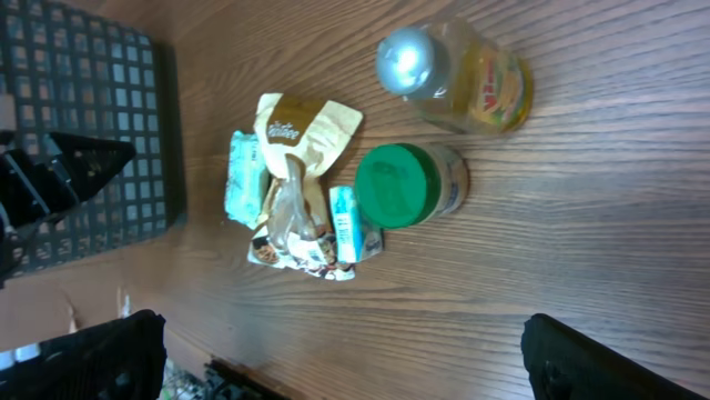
**Question:** How much distance separates the camera from the spot at (338, 212)?
**Answer:** about 35.2 cm

**Question:** Does the spot at (256, 297) lie farther from the camera than the spot at (140, 260)? Reply YES or NO.
**Answer:** NO

**Question:** how far is it the spot at (140, 260) to the spot at (159, 335)
**Answer:** about 86.3 cm

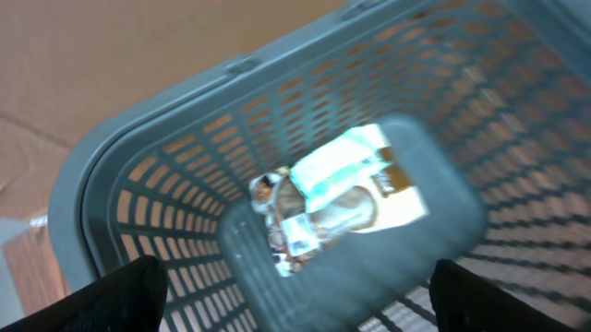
**Question:** How much distance separates the camera from the spot at (66, 266)?
**Answer:** about 19.2 cm

**Question:** Does the spot at (479, 264) lie farther from the camera than the spot at (247, 98)? Reply YES or NO.
**Answer:** YES

**Question:** how far is it the spot at (450, 227) to the spot at (65, 264)
**Answer:** about 44.1 cm

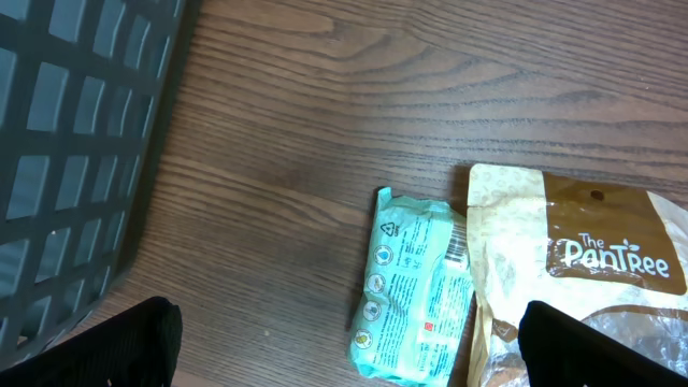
**Question:** How much distance separates the camera from the spot at (432, 176)?
**Answer:** about 24.6 cm

**Question:** Does the spot at (340, 335) lie farther from the camera than the spot at (110, 241)? Reply YES or NO.
**Answer:** YES

**Question:** how far is it the spot at (649, 348) to the spot at (332, 129)
**Answer:** about 23.1 cm

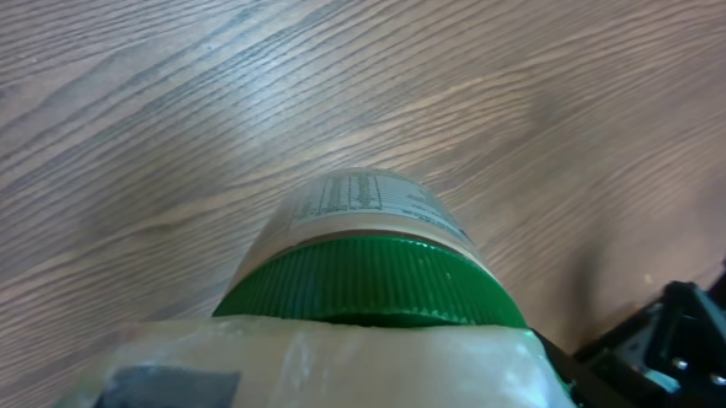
**Question:** How much distance separates the camera from the spot at (479, 71)?
**Answer:** about 38.7 cm

**Question:** Does the spot at (681, 393) lie farther from the camera than the spot at (682, 178)? Reply YES or NO.
**Answer:** NO

**Question:** how far is it the spot at (622, 188) to the spot at (330, 119)
**Answer:** about 36.9 cm

